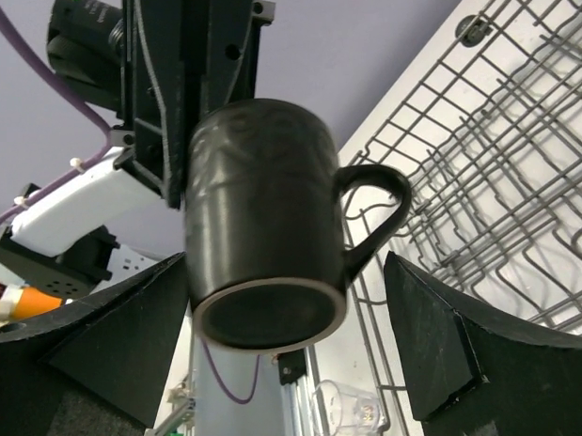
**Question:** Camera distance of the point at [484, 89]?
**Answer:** Approximately 45.9 cm

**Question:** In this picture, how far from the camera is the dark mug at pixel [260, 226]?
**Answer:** Approximately 10.9 cm

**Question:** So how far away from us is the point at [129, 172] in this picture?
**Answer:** Approximately 33.0 cm

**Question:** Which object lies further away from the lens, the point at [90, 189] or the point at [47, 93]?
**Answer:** The point at [47, 93]

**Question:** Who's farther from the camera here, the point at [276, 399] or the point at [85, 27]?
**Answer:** The point at [276, 399]

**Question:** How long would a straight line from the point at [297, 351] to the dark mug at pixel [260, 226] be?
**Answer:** Approximately 56.6 cm

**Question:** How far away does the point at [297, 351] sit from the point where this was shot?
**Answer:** Approximately 62.9 cm

